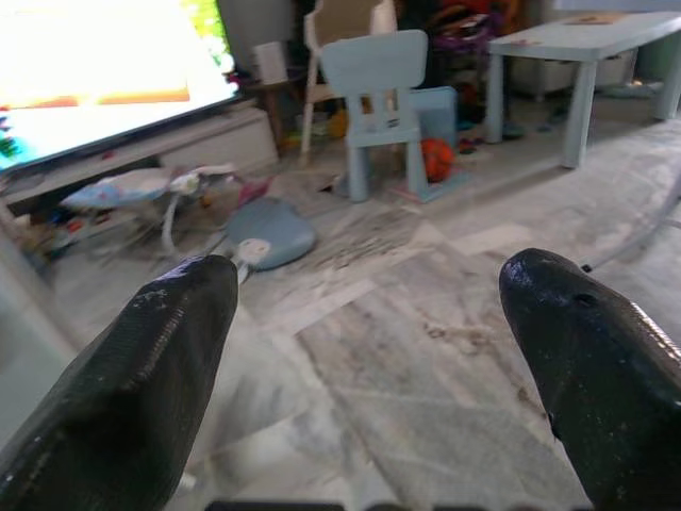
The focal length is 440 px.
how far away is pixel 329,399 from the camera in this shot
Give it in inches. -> The camera is 41.7 inches from pixel 329,399.
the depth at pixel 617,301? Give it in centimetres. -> About 7.0 centimetres.
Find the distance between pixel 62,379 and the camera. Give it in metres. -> Close to 0.061 metres.
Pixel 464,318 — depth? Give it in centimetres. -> Approximately 120.6 centimetres.
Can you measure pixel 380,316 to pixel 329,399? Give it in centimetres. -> Estimated: 30.4 centimetres.
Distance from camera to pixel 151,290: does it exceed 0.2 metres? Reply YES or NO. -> NO
